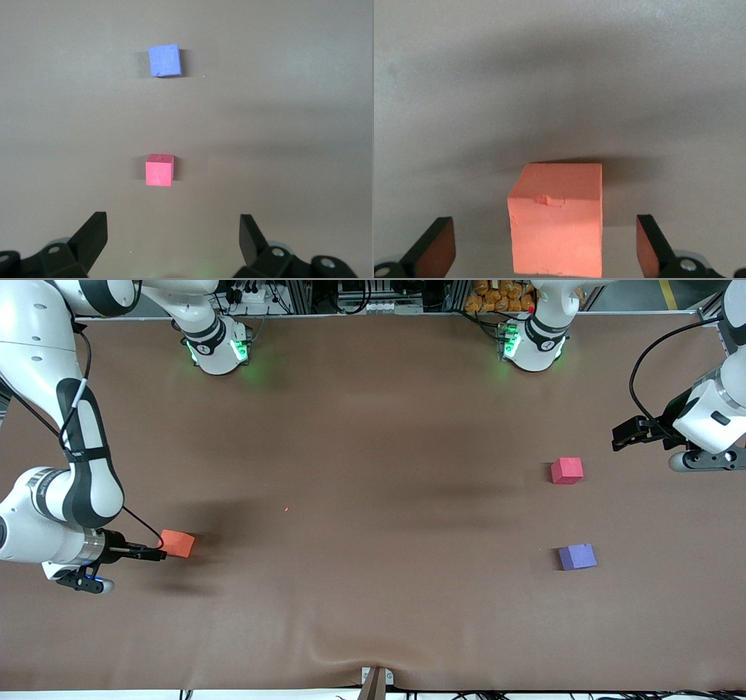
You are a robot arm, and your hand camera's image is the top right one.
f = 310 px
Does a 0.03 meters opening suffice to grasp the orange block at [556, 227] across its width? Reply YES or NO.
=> NO
